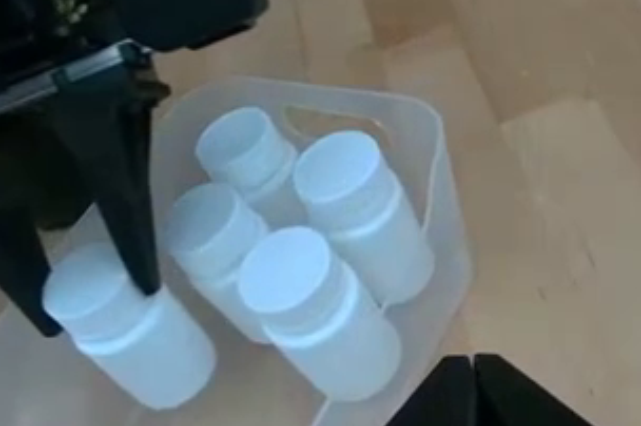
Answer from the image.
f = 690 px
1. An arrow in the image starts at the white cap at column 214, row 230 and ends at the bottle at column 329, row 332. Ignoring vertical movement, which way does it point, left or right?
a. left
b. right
b
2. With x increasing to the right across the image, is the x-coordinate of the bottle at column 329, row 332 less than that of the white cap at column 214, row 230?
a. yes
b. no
b
